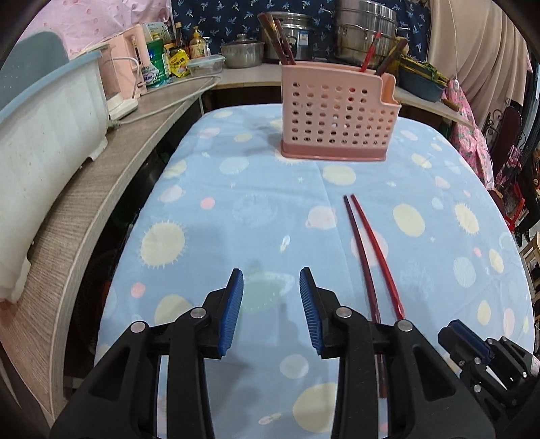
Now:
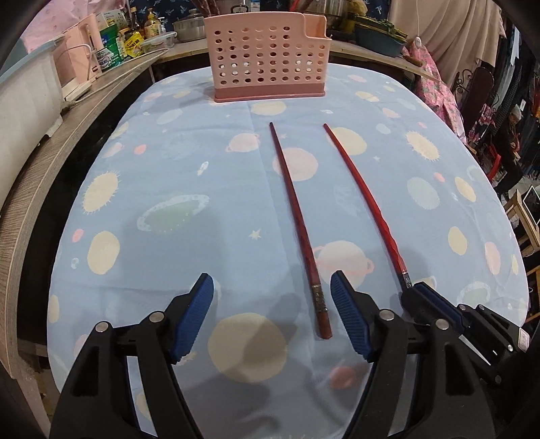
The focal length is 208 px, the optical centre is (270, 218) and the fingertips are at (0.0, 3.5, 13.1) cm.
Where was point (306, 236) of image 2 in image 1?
[379, 320]
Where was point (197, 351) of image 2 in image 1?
[281, 412]
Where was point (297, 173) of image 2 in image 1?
[372, 257]
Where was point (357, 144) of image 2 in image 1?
[417, 224]
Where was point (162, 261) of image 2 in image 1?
[250, 338]
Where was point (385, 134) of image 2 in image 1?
[438, 210]
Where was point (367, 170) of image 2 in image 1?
[425, 254]
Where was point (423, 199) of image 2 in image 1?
[464, 278]
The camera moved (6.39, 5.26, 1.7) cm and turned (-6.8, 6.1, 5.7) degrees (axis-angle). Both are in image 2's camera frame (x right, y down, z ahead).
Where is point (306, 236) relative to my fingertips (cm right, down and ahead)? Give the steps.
Same point in image 1: (379, 320)
Lens distortion: too large to triangulate
Depth by eye ≈ 16.3 cm
Right of the camera = (x - centre x) * depth / focal length = (306 - 270) * 16.3 / 208 = 2.8 cm
Down from the camera = (y - centre y) * depth / focal length = (236 - 218) * 16.3 / 208 = 1.4 cm
Offset = (right, down, depth) - fingertips = (2.8, 1.4, 16.3) - (0.0, 3.5, 13.1) = (2.8, -2.1, 3.2) cm
If I closed now, would that point be between the fingertips? no
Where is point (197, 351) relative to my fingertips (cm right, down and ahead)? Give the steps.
Same point in image 1: (281, 412)
Lens distortion: too large to triangulate
Depth by eye ≈ 11.8 cm
Right of the camera ≈ -5.2 cm
Down from the camera ≈ 9.3 cm
Offset = (right, down, depth) - fingertips = (-5.2, 9.3, 11.8) - (0.0, 3.5, 13.1) = (-5.2, 5.8, -1.3) cm
If I closed now, would that point be between the fingertips? no
